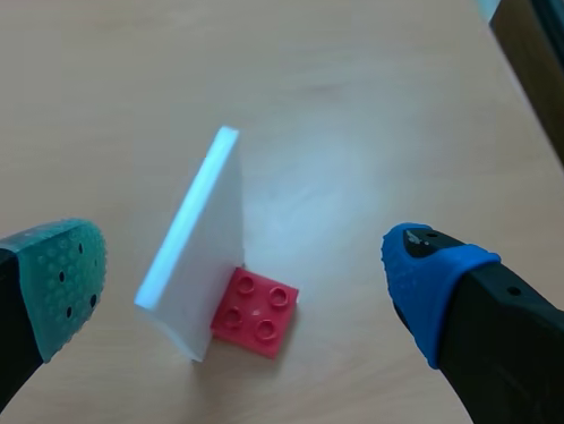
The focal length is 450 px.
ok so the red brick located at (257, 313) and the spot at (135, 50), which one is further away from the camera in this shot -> I'd go with the spot at (135, 50).
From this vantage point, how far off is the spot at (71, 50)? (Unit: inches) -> Looks like 11.6in.
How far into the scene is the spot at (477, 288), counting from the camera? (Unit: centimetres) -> 9.1cm.
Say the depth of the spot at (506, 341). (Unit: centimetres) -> Approximately 8.1cm.
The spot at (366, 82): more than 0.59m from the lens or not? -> No
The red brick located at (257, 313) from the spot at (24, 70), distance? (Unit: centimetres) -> They're about 22.4cm apart.
